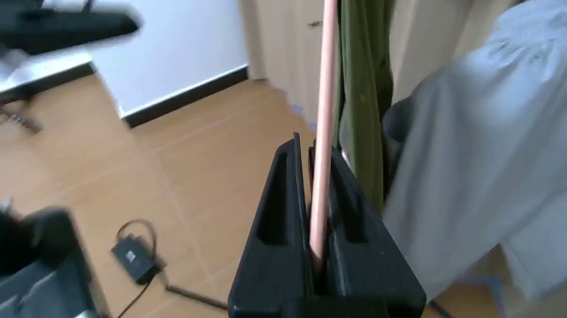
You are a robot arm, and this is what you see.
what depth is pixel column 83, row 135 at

Approximately 5.9 feet.

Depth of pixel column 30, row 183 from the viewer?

I'd say 5.2 feet.

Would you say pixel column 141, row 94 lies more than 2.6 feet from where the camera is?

yep

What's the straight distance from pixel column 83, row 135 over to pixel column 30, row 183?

About 1.2 feet, straight-line.

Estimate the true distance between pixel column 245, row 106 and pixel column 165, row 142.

I get 1.6 feet.

